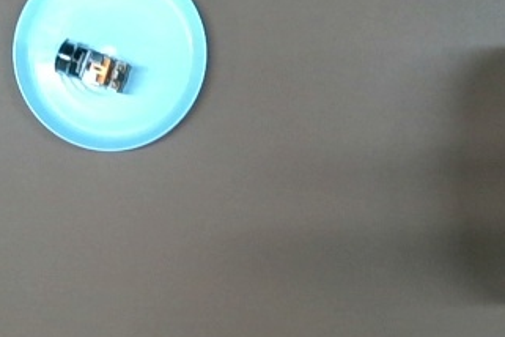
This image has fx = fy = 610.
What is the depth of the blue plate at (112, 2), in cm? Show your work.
Actual size ≈ 18.7 cm
Edges: (13, 53), (206, 53)
Size in pixels = 206 − 13 = 193 px
Distance = focal length × actual size / size in pixels = 610 × 18.7 / 193 = 59.1 cm
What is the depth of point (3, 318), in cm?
61.7
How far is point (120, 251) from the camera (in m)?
0.61
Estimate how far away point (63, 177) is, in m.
0.61
